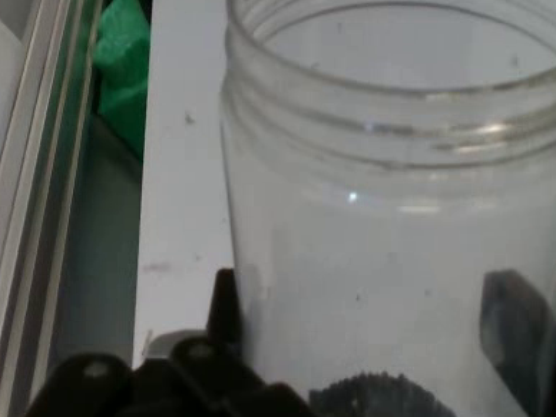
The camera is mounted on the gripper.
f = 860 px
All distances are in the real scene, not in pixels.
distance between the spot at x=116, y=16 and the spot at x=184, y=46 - 24.7cm
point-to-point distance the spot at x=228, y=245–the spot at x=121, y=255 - 44.9cm
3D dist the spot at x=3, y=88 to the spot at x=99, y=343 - 27.1cm
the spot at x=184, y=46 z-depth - 67.2cm
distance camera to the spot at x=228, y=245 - 50.5cm
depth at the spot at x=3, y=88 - 84.7cm
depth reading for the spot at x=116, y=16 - 88.8cm
